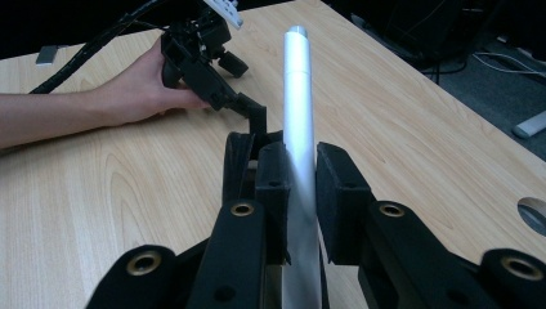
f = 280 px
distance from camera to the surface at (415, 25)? About 1345 millimeters.
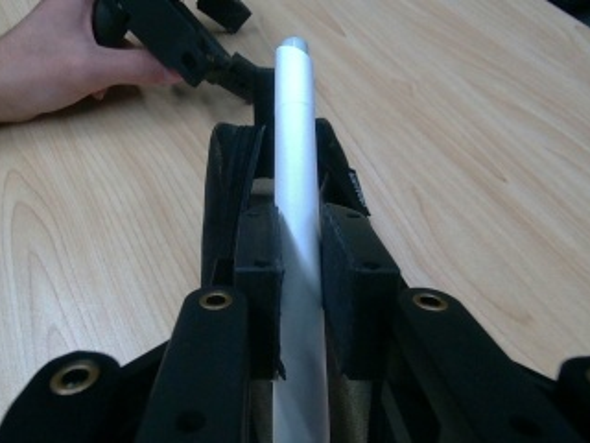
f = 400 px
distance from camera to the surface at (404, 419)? About 70 millimeters.
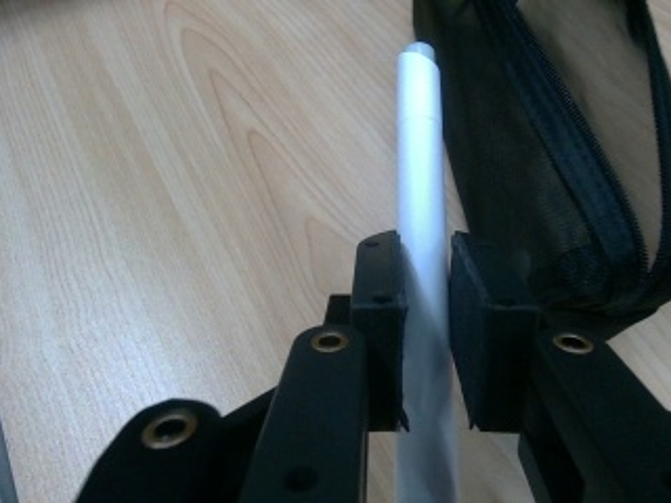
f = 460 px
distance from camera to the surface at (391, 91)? About 241 millimeters.
